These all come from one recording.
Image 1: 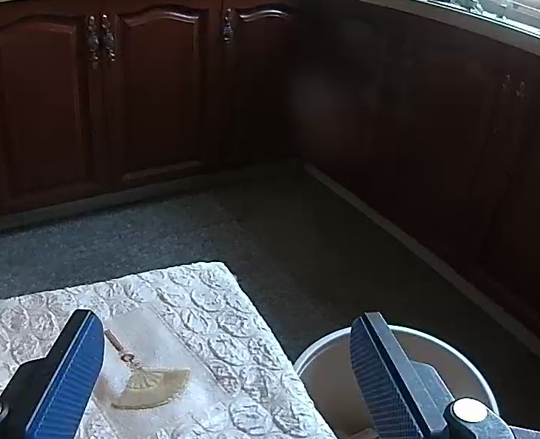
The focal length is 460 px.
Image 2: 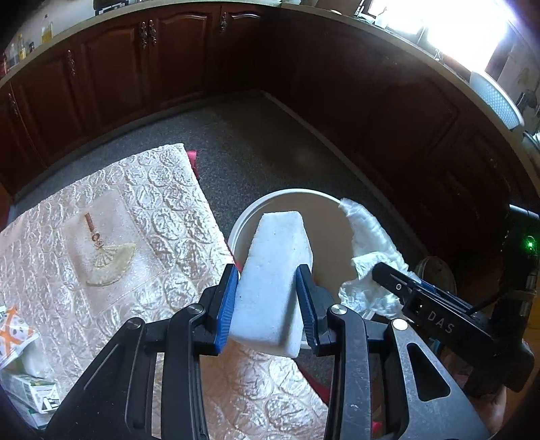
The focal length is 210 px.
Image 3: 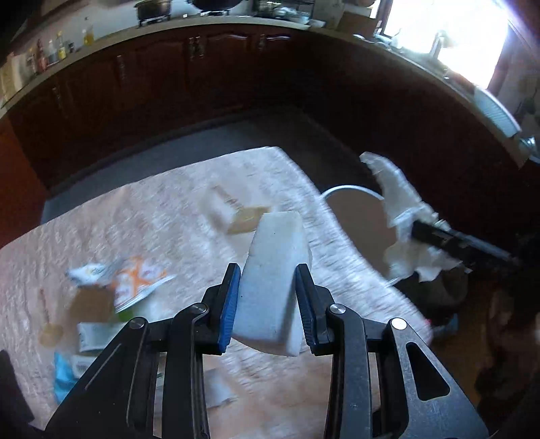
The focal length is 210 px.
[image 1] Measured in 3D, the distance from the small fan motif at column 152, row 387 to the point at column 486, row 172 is 1.12 meters.
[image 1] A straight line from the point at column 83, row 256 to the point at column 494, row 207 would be 1.23 meters long.
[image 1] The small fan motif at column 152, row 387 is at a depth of 0.37 meters.
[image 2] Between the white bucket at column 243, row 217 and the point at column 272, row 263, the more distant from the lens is the white bucket at column 243, row 217.
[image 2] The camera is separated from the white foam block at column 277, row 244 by 0.12 meters.
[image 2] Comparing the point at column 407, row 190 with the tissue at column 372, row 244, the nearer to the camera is the tissue at column 372, row 244.
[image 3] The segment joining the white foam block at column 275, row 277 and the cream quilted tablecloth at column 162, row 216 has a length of 0.25 meters.
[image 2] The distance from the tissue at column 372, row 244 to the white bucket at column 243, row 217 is 0.20 meters.
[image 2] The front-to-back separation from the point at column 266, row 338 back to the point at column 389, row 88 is 0.60 meters.
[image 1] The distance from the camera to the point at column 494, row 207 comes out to 1.19 meters.
